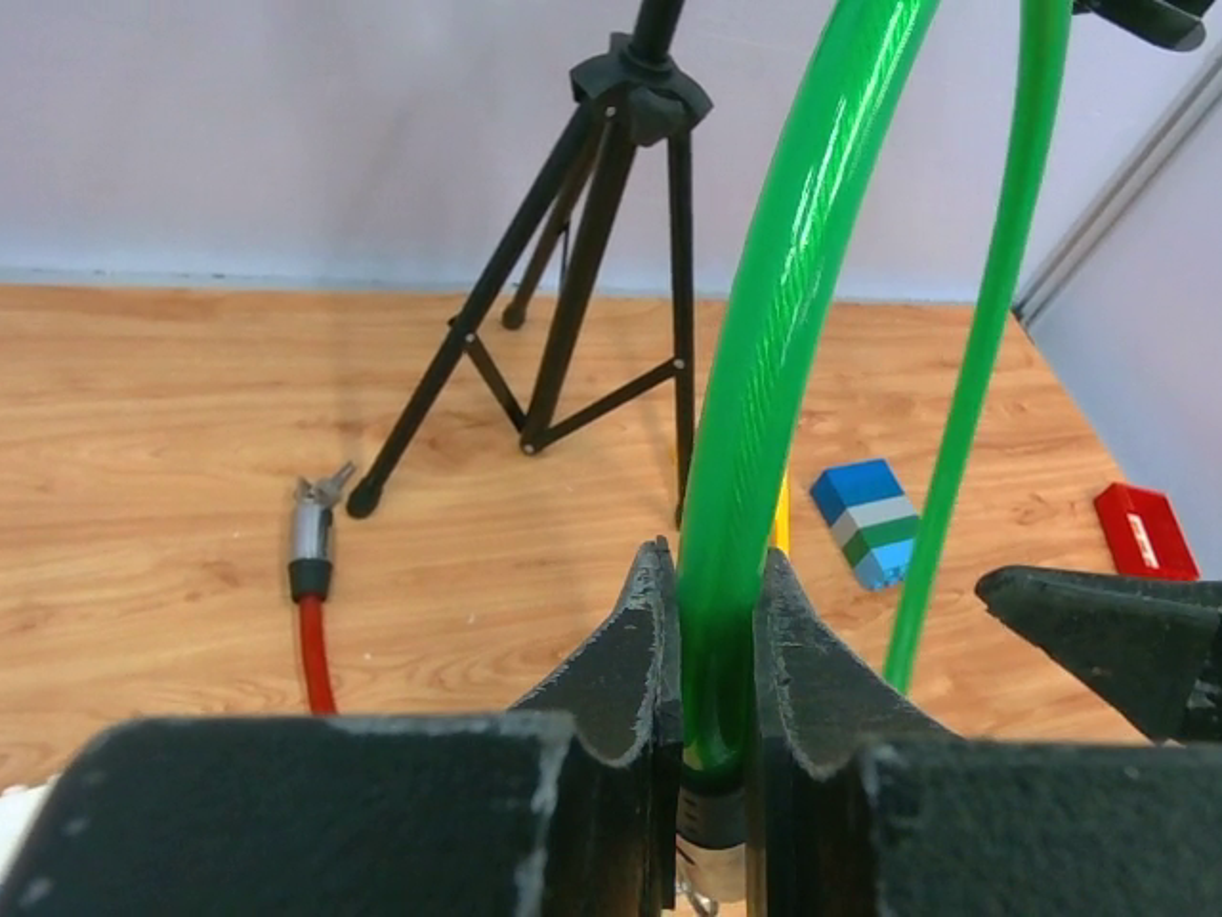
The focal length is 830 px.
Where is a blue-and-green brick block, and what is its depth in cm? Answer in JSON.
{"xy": [858, 491], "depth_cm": 66.4}
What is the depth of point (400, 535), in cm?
53.6
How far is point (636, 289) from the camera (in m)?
0.769
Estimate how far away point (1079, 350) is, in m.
0.966
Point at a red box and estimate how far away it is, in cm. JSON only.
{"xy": [1150, 553], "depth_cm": 79.1}
